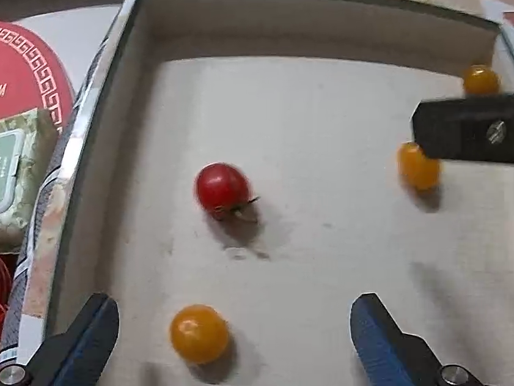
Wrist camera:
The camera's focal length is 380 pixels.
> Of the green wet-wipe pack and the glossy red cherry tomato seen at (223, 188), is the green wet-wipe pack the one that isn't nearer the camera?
yes
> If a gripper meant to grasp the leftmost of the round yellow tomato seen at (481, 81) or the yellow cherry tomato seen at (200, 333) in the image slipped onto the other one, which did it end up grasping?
the round yellow tomato
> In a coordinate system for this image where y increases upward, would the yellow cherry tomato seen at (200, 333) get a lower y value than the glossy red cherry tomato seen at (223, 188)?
yes
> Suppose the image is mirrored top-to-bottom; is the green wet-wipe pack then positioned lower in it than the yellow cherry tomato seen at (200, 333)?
yes
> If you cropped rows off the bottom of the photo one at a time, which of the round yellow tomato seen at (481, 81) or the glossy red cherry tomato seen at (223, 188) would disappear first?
the glossy red cherry tomato
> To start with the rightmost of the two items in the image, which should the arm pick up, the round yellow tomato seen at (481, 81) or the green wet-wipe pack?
the round yellow tomato
